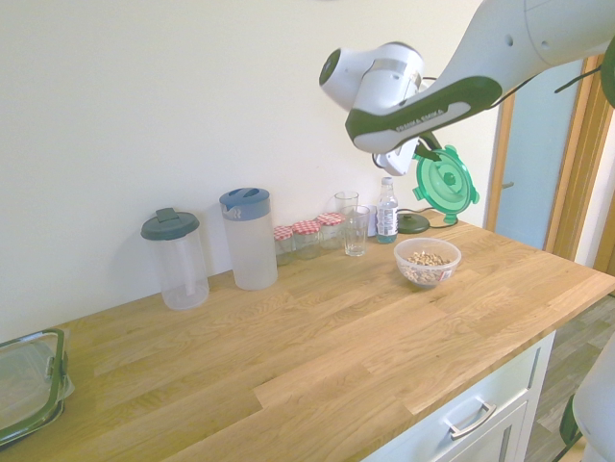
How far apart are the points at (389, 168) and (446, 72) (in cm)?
30.4
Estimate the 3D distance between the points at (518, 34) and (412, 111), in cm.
14.8
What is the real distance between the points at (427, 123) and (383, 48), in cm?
17.2
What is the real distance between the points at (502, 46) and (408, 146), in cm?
36.4
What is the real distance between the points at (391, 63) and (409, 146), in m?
0.224
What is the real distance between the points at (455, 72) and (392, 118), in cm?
11.0
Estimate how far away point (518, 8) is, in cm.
39.6
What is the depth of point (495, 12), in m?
0.419
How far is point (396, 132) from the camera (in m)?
0.570
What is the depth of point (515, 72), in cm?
44.0
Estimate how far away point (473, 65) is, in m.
0.447
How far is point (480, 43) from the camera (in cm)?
43.5
